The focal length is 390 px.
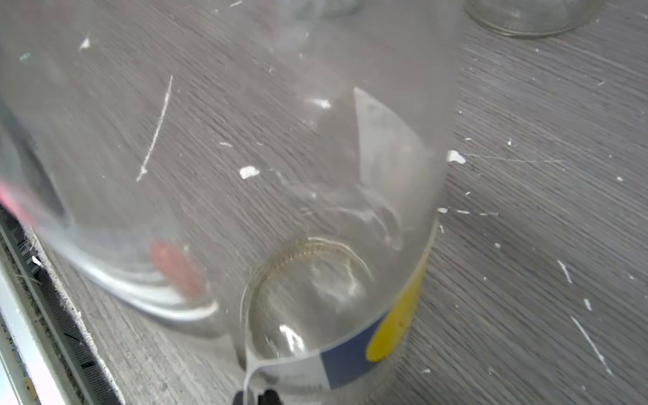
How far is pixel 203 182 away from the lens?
0.209 metres

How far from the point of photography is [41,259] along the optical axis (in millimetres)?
202

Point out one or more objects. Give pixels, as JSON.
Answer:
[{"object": "label", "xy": [333, 365]}]

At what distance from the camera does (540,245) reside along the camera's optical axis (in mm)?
181

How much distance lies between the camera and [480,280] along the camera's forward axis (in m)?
0.177

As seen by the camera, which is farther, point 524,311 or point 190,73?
point 190,73

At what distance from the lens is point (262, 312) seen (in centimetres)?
18.2

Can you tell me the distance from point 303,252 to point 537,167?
0.114 m

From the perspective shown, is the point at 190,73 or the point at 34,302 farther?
the point at 190,73

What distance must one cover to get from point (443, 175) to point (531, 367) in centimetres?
8.5

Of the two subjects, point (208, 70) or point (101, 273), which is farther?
point (208, 70)

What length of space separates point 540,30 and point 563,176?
73 mm

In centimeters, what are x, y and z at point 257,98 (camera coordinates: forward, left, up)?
(22.5, 4.1, 5.8)

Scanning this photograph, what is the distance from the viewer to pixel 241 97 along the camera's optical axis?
0.225 metres

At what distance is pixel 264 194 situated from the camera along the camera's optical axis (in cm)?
20.3

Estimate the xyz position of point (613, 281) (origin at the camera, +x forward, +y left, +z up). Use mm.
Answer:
(174, -111, -29)

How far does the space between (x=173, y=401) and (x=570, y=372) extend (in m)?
0.159

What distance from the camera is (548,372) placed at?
162mm
